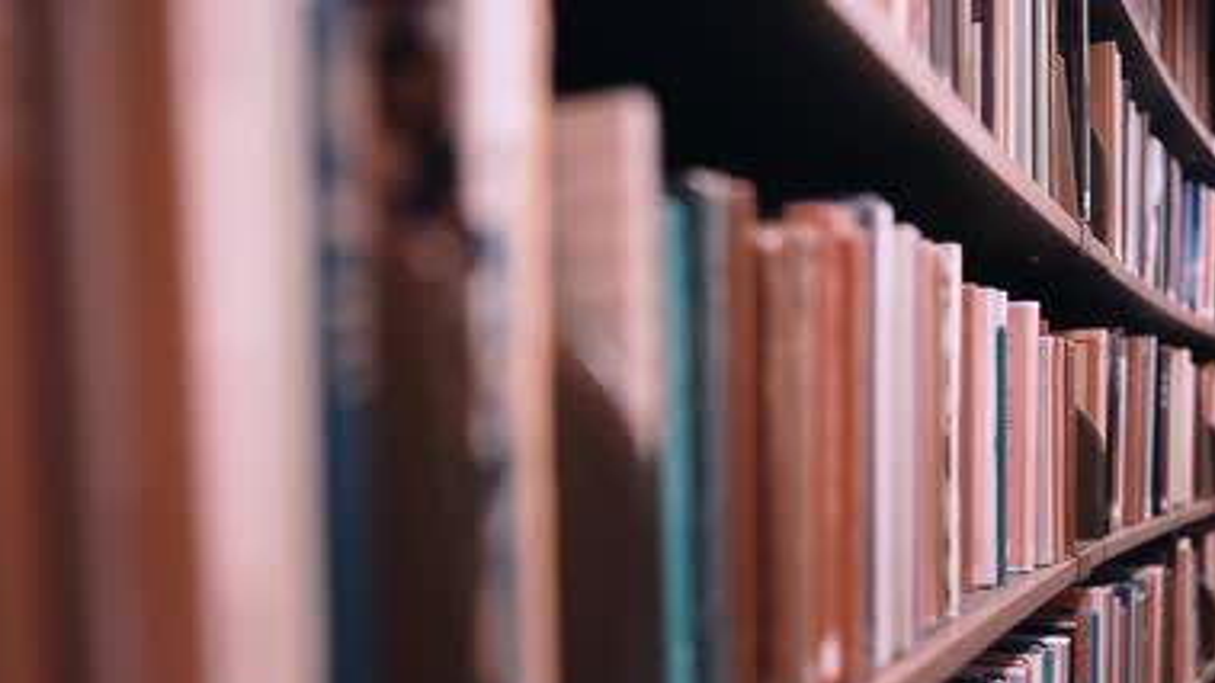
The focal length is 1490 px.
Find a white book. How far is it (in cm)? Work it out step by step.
Position in the image: (879, 424)
Edge pixels: (879, 200), (883, 662)
Size in the image = √((883 - 879)² + (662 - 200)²) = 462 px
Physical size ≈ 23.8 cm
Depth = focal length · physical size / size in the image = 1490 · 23.8 / 462 = 76.8 cm
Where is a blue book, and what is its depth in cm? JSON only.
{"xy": [678, 482], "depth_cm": 60.4}
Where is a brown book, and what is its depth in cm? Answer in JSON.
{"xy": [610, 450], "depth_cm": 54.2}
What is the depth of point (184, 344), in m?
0.37
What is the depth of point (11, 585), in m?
0.36
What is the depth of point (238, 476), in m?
0.38
